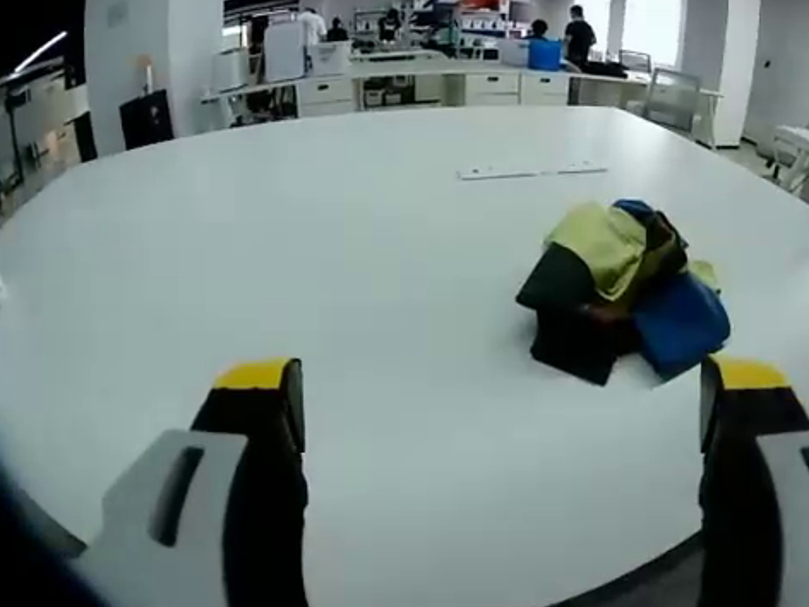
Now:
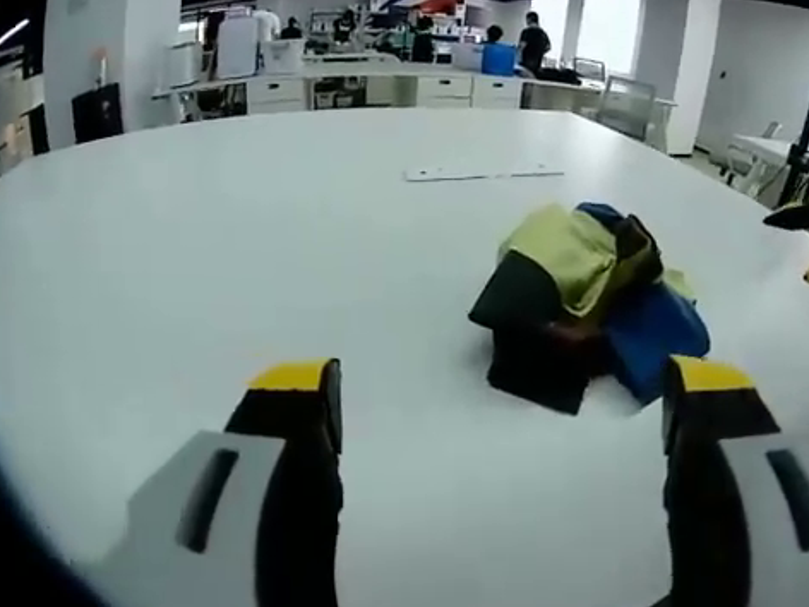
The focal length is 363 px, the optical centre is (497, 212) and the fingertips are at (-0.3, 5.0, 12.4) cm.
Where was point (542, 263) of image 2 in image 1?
[580, 254]
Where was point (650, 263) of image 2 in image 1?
[675, 254]
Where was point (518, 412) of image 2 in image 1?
[555, 383]
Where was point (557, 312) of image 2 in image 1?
[591, 296]
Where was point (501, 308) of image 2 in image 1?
[544, 293]
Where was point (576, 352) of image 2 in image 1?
[608, 331]
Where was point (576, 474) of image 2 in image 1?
[602, 436]
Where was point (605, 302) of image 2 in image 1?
[635, 289]
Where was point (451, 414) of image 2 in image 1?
[497, 382]
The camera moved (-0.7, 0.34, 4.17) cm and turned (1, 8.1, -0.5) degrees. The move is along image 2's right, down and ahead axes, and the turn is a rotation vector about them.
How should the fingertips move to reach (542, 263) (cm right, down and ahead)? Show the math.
Same point in image 1: (580, 254)
Lens distortion: too large to triangulate
Depth by eye ~ 25.7 cm
Right of the camera = (x - centre x) * depth / focal length = (542 - 497) * 25.7 / 363 = 3.2 cm
Down from the camera = (y - centre y) * depth / focal length = (263 - 212) * 25.7 / 363 = 3.6 cm
From the fingertips = (right, down, depth) - fingertips = (3.2, 3.6, 25.7) - (-0.3, 5.0, 12.4) = (3.5, -1.4, 13.3) cm
Between the fingers? no
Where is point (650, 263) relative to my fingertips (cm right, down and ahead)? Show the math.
Same point in image 1: (675, 254)
Lens distortion: too large to triangulate
Depth by eye ~ 26.4 cm
Right of the camera ~ 11.9 cm
Down from the camera ~ 4.0 cm
From the fingertips = (right, down, depth) - fingertips = (11.9, 4.0, 26.4) - (-0.3, 5.0, 12.4) = (12.2, -1.0, 14.0) cm
Between the fingers? no
